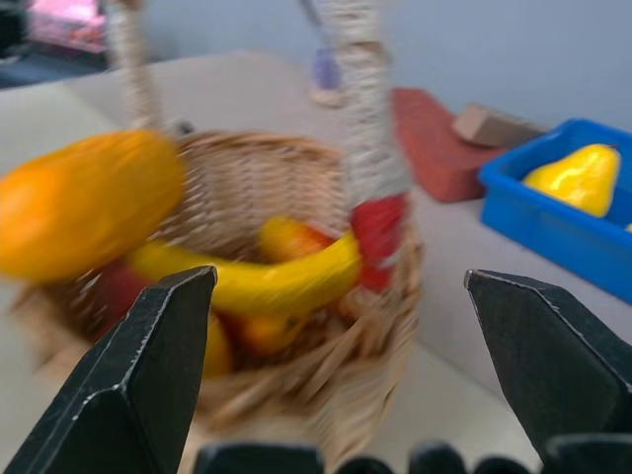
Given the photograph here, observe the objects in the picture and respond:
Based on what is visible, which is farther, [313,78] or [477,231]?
[313,78]

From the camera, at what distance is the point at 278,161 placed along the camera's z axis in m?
0.273

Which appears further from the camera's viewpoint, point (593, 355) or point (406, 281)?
point (406, 281)

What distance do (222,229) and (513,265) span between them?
0.252 meters

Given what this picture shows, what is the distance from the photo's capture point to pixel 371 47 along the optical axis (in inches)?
4.04

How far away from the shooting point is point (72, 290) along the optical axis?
18.6cm

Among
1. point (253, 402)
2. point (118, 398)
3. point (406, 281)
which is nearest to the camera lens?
point (118, 398)

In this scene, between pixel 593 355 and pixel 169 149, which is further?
pixel 169 149

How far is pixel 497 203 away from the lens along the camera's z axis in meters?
0.363

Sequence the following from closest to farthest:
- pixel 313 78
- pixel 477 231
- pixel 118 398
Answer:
pixel 118 398
pixel 477 231
pixel 313 78

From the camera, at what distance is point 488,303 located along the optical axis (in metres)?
0.092

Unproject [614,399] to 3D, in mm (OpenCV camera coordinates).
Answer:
(46, 25, 59)

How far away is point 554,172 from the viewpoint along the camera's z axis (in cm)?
36.2

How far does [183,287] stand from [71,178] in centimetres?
10.5

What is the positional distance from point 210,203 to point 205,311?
207 mm

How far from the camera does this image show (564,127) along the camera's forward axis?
0.459 m

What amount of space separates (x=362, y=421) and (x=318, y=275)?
0.072 m

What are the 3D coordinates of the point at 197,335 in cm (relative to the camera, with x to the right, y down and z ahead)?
(-2.5, 2.2, 8.6)

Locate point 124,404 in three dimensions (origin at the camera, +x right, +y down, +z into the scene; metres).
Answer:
(-0.027, 0.024, 0.056)

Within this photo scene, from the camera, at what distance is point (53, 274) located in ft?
0.498

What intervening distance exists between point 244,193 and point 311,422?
0.189 meters

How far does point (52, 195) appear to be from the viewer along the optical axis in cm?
14.5

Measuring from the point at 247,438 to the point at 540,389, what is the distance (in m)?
0.099
